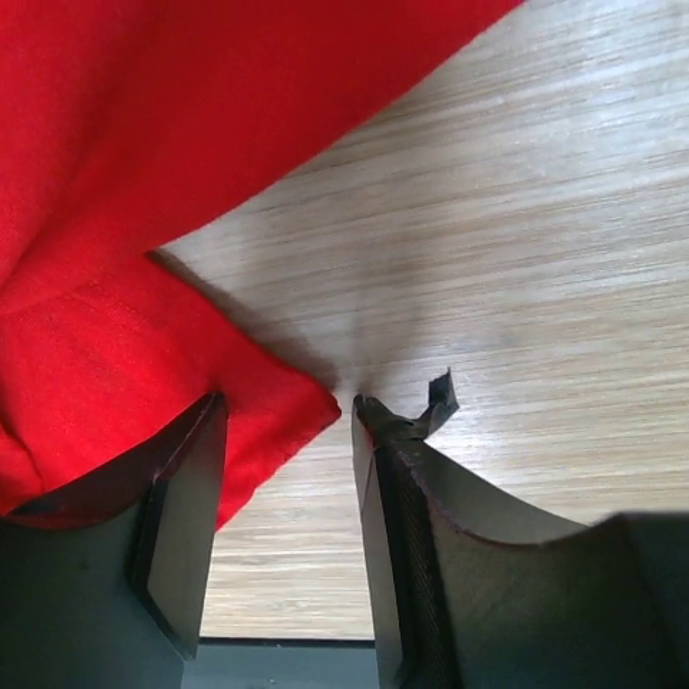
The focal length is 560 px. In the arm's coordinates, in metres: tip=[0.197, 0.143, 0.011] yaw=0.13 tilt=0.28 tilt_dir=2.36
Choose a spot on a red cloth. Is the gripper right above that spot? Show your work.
Red cloth: at (26, 144)
Spot straight below the gripper: (287, 411)
Error right in the image: about -0.045 m
Error up in the image: about 0.072 m
Image right, in the arm's axes = (cos(yaw), sin(yaw)) = (cos(0.13), sin(0.13)) = (0.992, 0.130)
Image up, in the arm's axes = (-sin(yaw), cos(yaw)) = (-0.130, 0.992)
Move = error right * image right + error up * image up = -0.045 * (0.992, 0.130) + 0.072 * (-0.130, 0.992) = (-0.054, 0.066) m
Target = tip + move = (0.197, 0.143) + (-0.054, 0.066) = (0.143, 0.209) m
Distance to move = sqrt((-0.054)^2 + 0.066^2) = 0.085 m
Lined up (within 0.02 m)? 0.085 >= 0.02, so no
